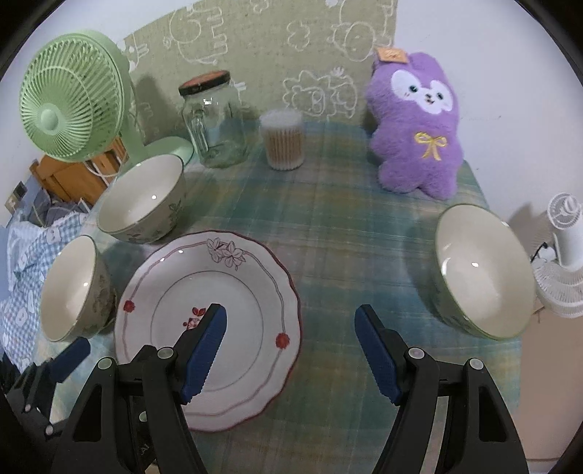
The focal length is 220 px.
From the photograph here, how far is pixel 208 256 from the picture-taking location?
0.673 feet

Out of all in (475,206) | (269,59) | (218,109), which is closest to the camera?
(475,206)

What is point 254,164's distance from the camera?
12.23 inches

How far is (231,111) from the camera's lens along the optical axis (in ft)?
0.814

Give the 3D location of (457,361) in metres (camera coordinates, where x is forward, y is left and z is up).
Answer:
(0.145, -0.156, -0.103)

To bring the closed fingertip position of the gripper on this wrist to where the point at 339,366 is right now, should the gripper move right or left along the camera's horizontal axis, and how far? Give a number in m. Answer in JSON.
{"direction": "right", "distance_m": 0.039}

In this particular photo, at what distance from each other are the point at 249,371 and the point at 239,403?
3.2 cm

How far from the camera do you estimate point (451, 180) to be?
0.225m

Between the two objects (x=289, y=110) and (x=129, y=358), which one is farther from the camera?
(x=289, y=110)

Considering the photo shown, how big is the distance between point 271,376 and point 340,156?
29.6 centimetres

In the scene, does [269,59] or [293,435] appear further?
[269,59]

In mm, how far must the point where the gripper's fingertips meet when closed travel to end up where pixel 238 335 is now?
74

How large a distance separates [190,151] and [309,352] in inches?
14.54

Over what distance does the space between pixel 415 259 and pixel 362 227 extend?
6.8 cm

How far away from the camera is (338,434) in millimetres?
129

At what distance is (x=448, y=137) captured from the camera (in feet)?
0.647

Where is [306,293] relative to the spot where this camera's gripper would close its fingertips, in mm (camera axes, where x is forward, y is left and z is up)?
(70, -14, -3)

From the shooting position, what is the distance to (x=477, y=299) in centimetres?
16.3

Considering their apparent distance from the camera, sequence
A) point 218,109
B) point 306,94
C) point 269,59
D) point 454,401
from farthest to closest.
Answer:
point 306,94 → point 269,59 → point 218,109 → point 454,401

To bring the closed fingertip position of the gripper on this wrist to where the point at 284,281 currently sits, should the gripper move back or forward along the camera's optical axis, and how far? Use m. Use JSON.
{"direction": "forward", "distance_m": 0.044}

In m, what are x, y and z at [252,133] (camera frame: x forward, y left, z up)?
(0.356, 0.066, 0.205)

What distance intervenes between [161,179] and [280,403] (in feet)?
0.912

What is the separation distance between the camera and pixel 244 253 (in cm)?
19.4

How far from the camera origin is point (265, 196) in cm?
27.1

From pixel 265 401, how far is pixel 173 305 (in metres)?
0.127

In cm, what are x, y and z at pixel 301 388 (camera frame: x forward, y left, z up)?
(15.4, -0.9, -11.0)
